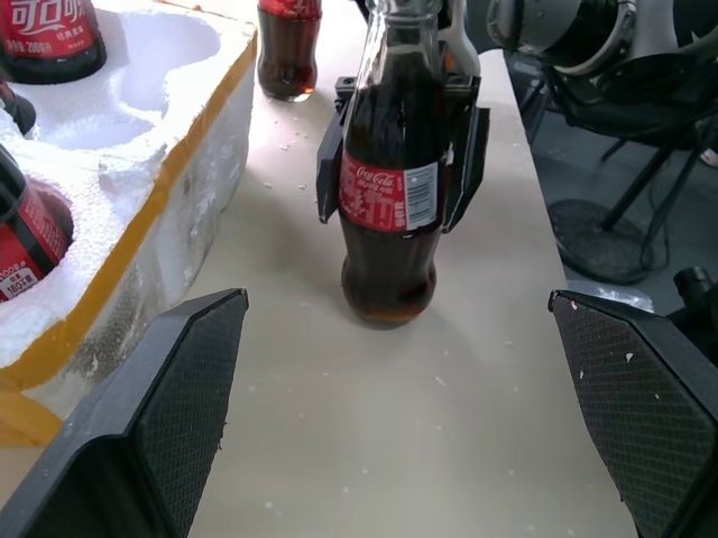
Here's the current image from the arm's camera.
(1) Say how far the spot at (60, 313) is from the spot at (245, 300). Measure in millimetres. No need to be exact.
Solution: approximately 74mm
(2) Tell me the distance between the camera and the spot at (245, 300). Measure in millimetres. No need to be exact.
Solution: approximately 98mm
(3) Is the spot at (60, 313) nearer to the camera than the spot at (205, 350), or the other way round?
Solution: the spot at (205, 350)
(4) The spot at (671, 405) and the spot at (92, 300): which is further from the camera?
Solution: the spot at (92, 300)
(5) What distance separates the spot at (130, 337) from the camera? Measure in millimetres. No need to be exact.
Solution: approximately 182mm
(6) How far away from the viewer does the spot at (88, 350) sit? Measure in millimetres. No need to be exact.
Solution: approximately 150mm
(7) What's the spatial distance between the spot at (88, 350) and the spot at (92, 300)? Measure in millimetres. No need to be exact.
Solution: approximately 19mm
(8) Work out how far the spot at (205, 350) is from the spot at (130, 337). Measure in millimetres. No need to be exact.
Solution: approximately 125mm
